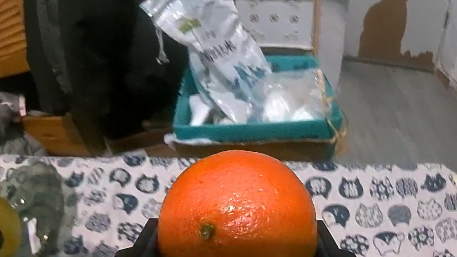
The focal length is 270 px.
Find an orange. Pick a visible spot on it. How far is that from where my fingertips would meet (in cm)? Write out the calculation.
Where the fingertips would meet: pixel (237, 231), depth ≈ 12.9 cm
Orange: pixel (238, 238), depth ≈ 8.4 cm
Ahead = object depth - fingertip depth = 8.4 - 12.9 = -4.5 cm
Right of the fingertips ≈ 0.0 cm
Down from the fingertips ≈ -1.0 cm
Distance = sqrt(ahead^2 + right^2 + down^2) = sqrt((-4.5)^2 + 0.0^2 + (-1.0)^2) = 4.6 cm
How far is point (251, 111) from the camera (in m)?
0.589
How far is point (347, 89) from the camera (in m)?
1.299
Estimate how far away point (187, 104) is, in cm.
64.0
